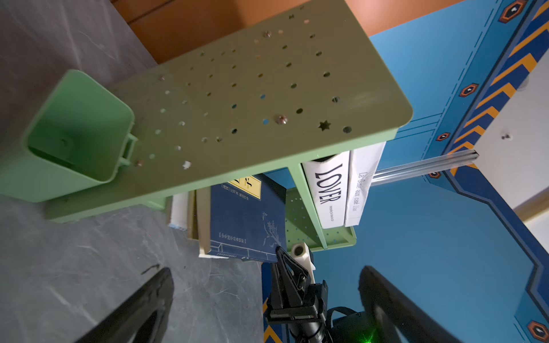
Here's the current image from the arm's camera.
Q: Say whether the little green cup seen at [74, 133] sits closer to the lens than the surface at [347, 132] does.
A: No
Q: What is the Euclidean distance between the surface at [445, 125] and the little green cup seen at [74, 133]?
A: Roughly 98.5 cm in a straight line.
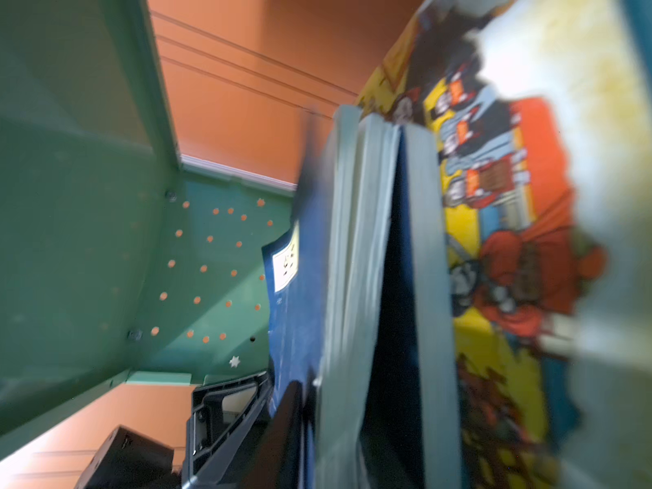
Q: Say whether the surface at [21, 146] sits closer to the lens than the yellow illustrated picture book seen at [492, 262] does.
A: No
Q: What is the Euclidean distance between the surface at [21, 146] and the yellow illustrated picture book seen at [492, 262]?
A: Roughly 16.0 cm in a straight line.
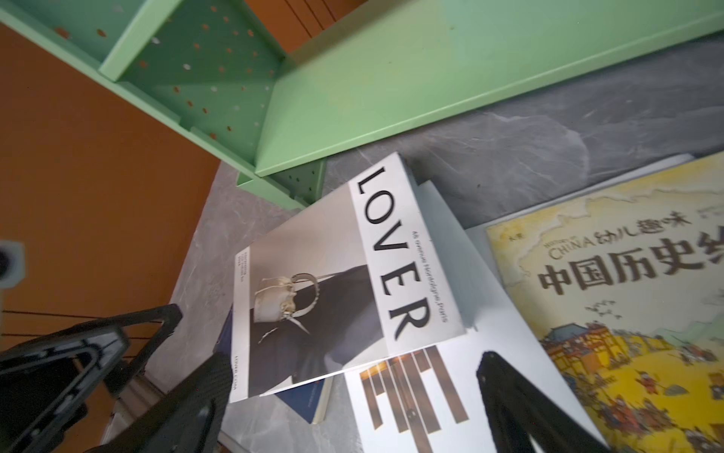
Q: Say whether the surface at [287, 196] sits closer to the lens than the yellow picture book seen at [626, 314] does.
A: No
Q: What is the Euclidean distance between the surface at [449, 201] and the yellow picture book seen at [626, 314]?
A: Roughly 17.0 cm in a straight line.
